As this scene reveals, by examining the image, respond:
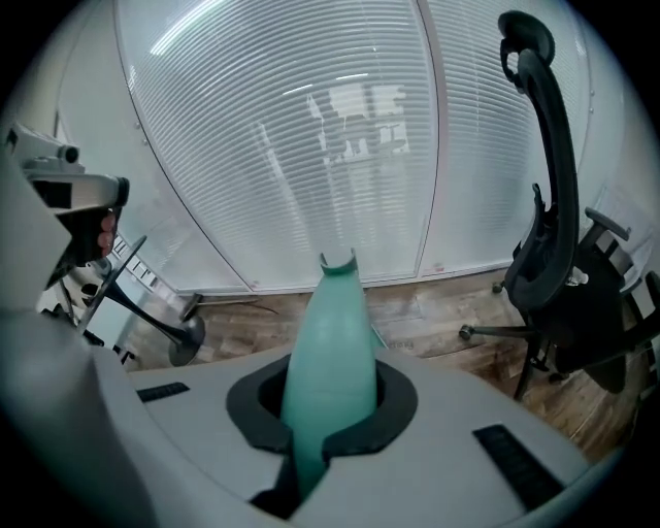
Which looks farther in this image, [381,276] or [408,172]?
[381,276]

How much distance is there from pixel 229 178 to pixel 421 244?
87.4 centimetres

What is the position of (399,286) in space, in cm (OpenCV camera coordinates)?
(39.9, 14.0, 84.9)

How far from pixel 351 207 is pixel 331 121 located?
30.8 cm

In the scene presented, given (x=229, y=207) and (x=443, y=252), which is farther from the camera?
(x=443, y=252)

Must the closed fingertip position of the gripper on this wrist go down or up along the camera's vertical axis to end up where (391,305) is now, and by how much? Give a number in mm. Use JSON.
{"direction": "down", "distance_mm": 180}

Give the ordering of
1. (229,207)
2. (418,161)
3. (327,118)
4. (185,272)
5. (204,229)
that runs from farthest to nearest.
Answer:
(185,272) > (204,229) > (229,207) > (418,161) > (327,118)

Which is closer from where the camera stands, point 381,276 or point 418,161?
point 418,161

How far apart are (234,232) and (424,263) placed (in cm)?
97.4

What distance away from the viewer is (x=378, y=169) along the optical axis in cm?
47.3

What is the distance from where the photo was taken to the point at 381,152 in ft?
1.41

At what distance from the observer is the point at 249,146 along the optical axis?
42.8 centimetres

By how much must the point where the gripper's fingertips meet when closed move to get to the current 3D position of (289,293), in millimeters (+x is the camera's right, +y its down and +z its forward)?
(-258, 151, 877)

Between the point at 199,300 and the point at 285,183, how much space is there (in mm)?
1277

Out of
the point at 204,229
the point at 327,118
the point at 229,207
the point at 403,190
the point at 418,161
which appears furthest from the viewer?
the point at 204,229

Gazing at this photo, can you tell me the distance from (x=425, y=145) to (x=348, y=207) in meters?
0.35

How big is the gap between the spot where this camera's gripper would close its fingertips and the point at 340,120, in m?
0.55

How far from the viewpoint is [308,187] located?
0.54m

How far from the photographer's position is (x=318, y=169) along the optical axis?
487mm

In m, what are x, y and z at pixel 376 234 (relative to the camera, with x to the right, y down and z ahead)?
(0.205, -0.120, 0.664)

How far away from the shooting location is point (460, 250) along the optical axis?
669 mm

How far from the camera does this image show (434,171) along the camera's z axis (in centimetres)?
43.9

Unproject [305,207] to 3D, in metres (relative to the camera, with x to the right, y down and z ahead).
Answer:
(-0.096, -0.214, 0.594)

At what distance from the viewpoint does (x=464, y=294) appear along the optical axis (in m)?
0.70

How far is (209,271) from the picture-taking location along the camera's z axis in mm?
929

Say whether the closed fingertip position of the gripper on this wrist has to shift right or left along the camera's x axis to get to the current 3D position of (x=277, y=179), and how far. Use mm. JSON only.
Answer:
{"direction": "left", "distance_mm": 183}

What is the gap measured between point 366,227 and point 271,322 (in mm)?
742
